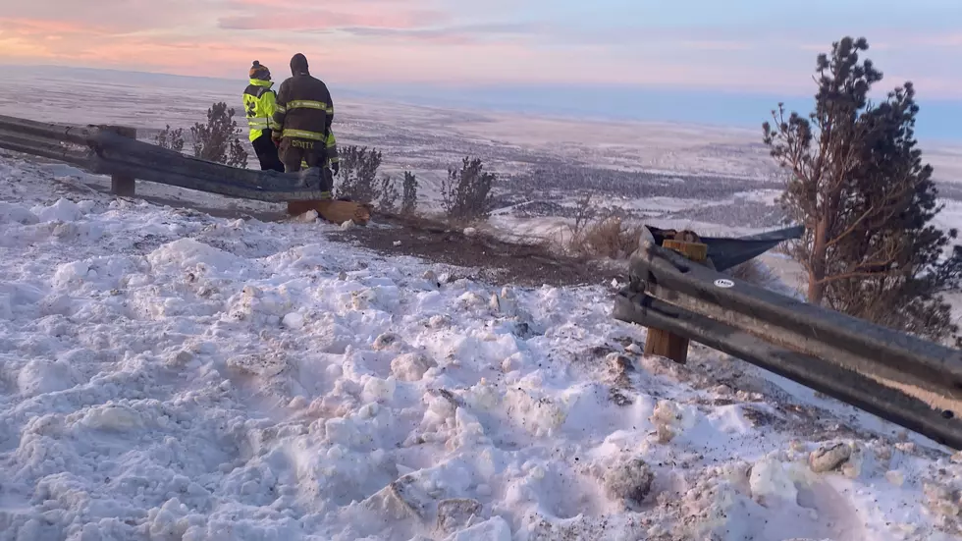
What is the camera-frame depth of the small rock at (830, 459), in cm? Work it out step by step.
Edges: (808, 461), (852, 452)
Physical size parallel to the image plane ≈ 16.4 cm
Size in pixels = √((852 − 808)² + (461 − 452)²) = 45 px
Focal length ≈ 760 px
Depth = focal length × physical size ÷ size in pixels = 760 × 16.4 ÷ 45 = 277.0 cm
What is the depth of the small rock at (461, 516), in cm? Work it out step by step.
Edges: (436, 509), (481, 509)
Physical size parallel to the image plane ≈ 16.0 cm
Size in pixels = 481 − 436 = 45 px
Depth = focal length × physical size ÷ size in pixels = 760 × 16.0 ÷ 45 = 270.2 cm
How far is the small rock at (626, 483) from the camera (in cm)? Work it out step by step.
Edges: (604, 478), (654, 478)
Physical size parallel to the image plane ≈ 19.0 cm
Size in pixels = 654 − 604 = 50 px
Depth = focal length × physical size ÷ size in pixels = 760 × 19.0 ÷ 50 = 288.8 cm
